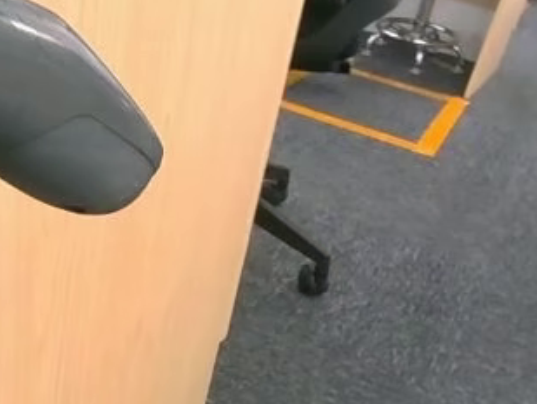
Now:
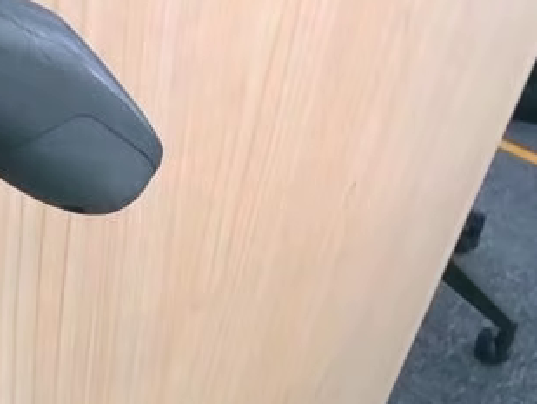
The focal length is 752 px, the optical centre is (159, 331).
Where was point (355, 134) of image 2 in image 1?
[162, 72]
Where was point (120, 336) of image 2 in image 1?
out of view
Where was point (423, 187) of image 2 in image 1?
[227, 122]
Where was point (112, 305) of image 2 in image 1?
out of view
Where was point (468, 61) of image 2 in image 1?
[246, 8]
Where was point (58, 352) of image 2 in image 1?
out of view
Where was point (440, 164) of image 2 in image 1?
[238, 101]
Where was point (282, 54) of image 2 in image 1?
out of view
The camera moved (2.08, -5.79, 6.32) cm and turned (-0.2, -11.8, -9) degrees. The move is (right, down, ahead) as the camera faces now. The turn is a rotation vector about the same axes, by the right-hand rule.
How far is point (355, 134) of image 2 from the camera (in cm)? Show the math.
In image 1: (162, 72)
Lens distortion: small
Corrected for the turn = (162, 72) rotated by (0.2, 11.8, 9) degrees = (361, 78)
Shift in y = 78 − 134 = -56 px
Pixels from centre = 78 − 331 = -253 px
Depth = (focal length × move down − pixels from centre × move ahead) / shift = (752 × (-5.79) − (-253) × 6.32) / (-56) = (-4354.08 − (-1598.96)) / (-56) = -2755.12 / (-56) = 49.2 cm
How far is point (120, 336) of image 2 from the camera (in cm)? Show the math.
In image 1: out of view, so can't triangulate
Depth by eye ≈ 42.2 cm
